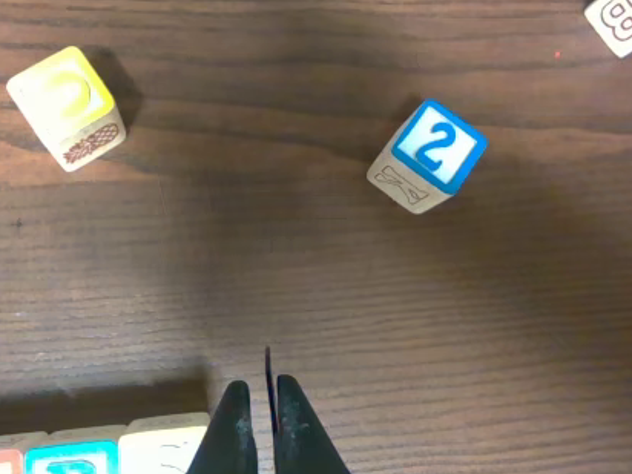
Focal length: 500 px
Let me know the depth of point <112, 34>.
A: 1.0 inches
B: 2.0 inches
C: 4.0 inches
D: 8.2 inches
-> D
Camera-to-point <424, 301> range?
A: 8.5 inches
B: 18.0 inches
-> A
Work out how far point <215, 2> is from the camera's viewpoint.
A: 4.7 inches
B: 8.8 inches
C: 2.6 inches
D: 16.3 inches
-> B
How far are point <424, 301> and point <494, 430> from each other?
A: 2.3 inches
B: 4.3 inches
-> A
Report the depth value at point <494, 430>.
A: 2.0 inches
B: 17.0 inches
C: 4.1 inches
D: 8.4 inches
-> D
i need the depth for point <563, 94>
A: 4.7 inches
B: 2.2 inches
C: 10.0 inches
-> C
